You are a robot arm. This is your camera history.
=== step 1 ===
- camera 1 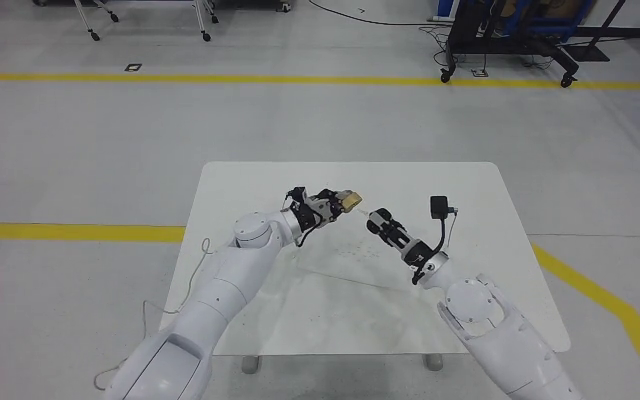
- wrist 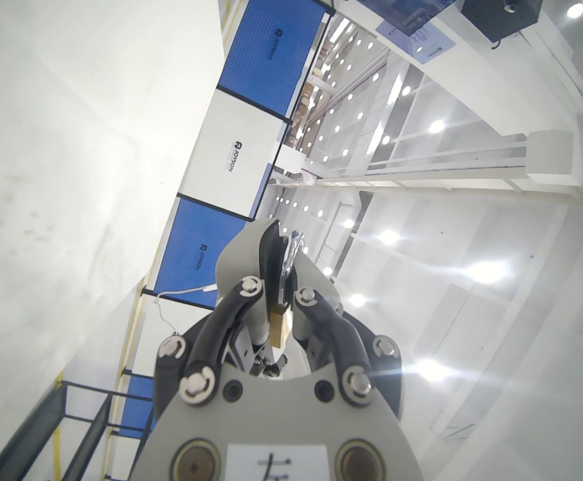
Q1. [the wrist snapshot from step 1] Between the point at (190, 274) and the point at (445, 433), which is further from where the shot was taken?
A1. the point at (445, 433)

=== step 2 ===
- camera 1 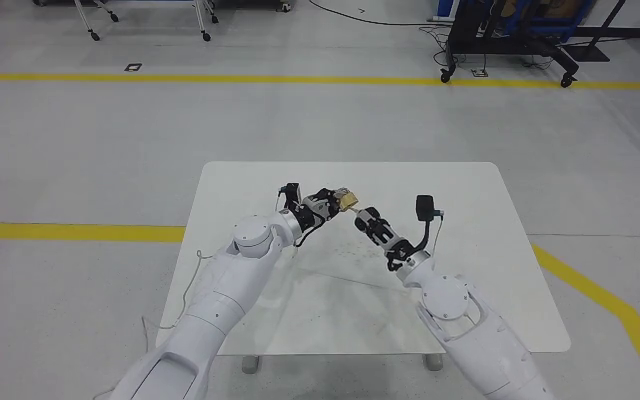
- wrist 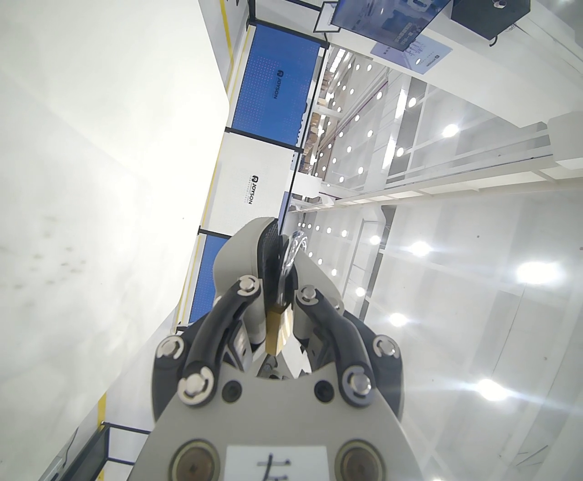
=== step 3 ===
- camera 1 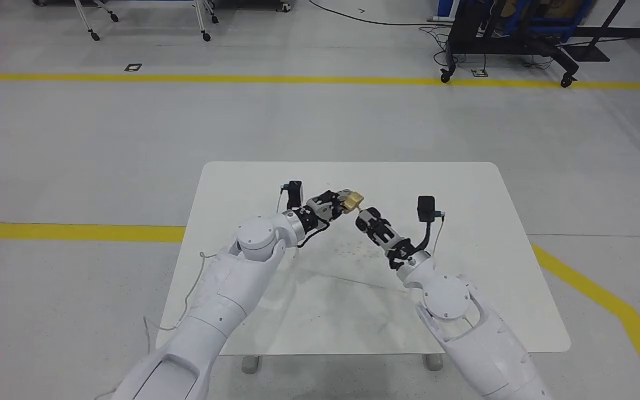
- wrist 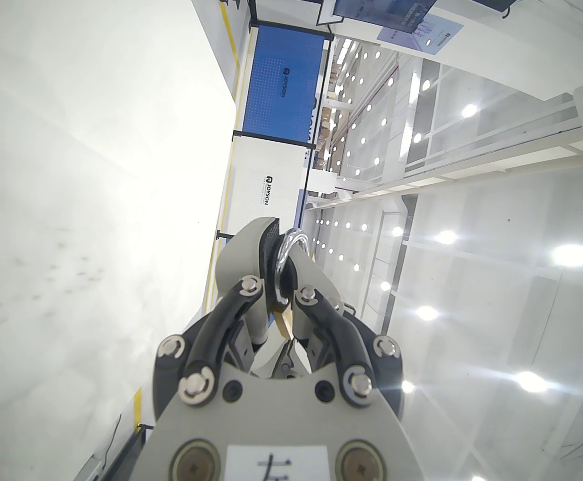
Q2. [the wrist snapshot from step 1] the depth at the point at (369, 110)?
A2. 9.77 metres

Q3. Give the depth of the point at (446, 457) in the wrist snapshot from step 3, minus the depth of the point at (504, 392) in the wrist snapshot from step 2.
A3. 0.84 metres

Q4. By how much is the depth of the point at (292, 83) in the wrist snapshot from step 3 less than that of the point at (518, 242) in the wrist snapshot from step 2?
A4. 2.45 metres

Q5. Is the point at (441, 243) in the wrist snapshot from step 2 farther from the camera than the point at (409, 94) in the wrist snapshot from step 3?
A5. no

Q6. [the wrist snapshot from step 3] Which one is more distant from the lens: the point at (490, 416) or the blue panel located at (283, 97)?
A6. the point at (490, 416)

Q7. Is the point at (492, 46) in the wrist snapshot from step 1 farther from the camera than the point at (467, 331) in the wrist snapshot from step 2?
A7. no

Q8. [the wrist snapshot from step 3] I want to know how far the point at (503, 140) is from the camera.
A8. 5.54 metres

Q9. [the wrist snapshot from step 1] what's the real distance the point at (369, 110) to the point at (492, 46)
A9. 8.51 metres

